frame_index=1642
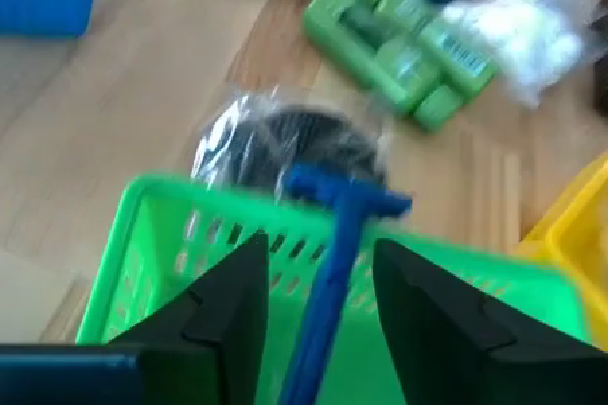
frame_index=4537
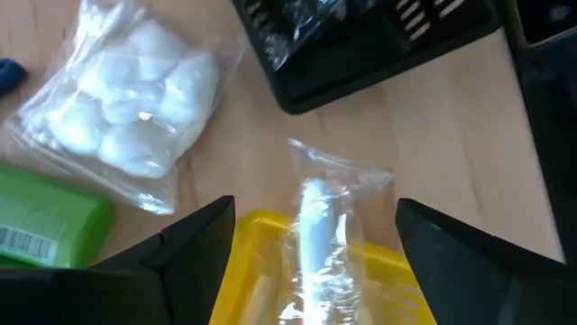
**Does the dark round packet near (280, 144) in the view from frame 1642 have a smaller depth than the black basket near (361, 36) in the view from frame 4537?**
No

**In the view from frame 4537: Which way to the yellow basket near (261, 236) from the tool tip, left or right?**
Left

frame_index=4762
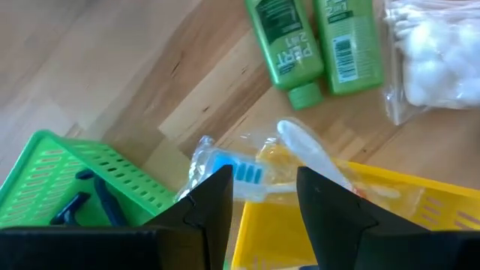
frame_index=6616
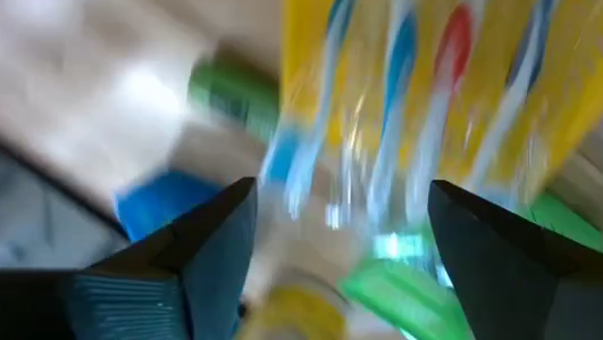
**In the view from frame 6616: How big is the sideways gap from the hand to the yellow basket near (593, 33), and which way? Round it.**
Right: 9 centimetres

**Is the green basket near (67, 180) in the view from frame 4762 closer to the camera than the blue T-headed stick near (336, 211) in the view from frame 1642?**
No

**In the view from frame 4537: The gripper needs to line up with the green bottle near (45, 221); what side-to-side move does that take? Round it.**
Left: 12 centimetres

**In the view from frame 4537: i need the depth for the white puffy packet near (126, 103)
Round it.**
14 centimetres

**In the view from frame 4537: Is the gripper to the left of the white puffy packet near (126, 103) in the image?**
No

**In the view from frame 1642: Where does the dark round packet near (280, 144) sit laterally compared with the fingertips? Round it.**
Left: 1 centimetre

